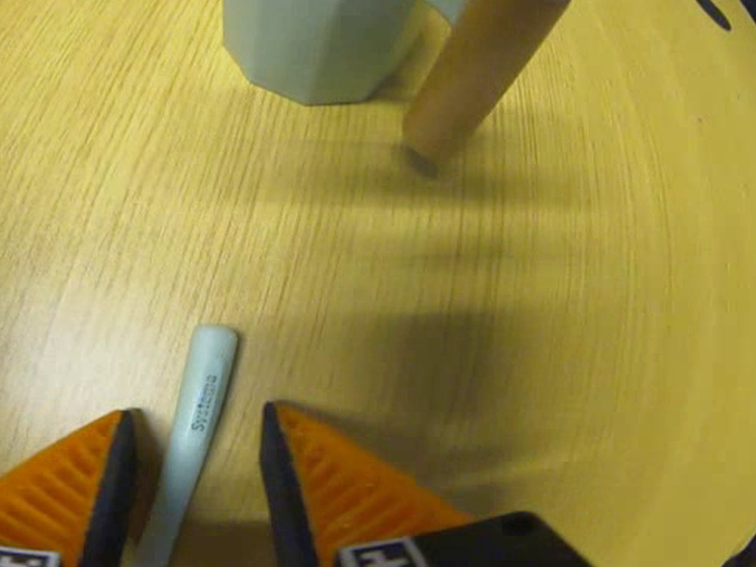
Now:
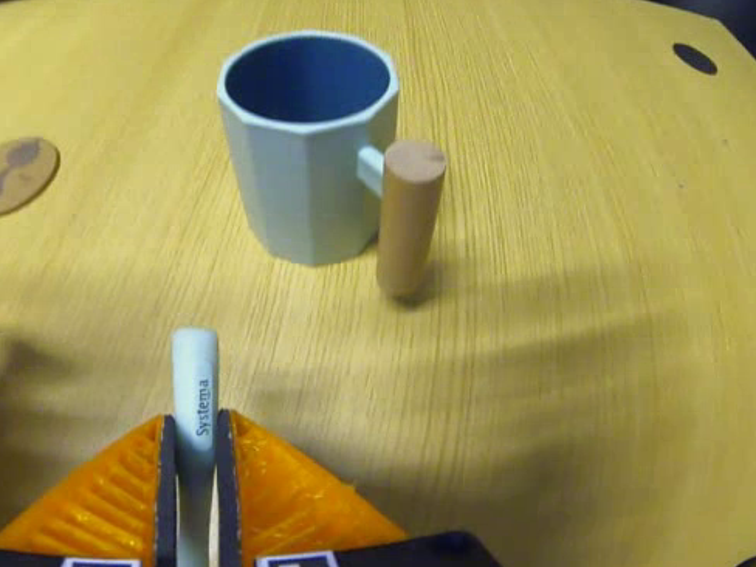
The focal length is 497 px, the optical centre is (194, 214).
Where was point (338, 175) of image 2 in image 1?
out of view
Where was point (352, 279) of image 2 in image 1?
[356, 131]
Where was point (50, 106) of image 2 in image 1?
out of view
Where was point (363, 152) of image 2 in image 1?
out of view
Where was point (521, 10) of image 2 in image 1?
out of view
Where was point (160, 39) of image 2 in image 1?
out of view
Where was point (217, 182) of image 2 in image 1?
out of view
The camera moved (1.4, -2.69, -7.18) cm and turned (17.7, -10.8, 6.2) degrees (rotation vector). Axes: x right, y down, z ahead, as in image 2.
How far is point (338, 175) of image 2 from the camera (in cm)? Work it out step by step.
In image 1: out of view, so can't triangulate
Depth ≈ 19.9 cm
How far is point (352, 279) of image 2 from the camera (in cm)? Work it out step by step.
In image 1: (356, 131)
Lens distortion: too large to triangulate
Depth ≈ 24.3 cm
